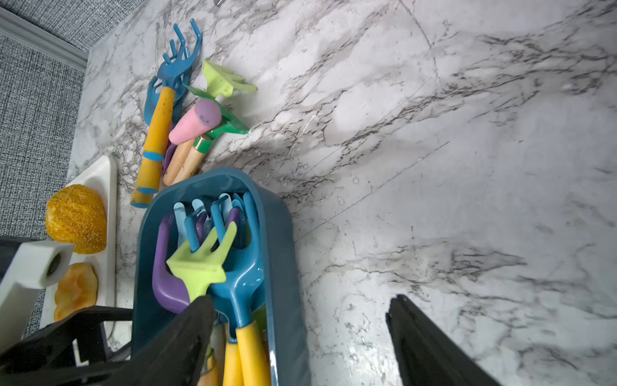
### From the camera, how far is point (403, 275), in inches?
6.7 inches

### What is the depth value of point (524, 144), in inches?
5.8 inches

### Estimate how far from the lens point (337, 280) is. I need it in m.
0.192 meters

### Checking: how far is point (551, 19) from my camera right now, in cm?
15.0 centimeters

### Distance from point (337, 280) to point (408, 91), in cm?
16.7 centimeters

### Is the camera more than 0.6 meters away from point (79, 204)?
no

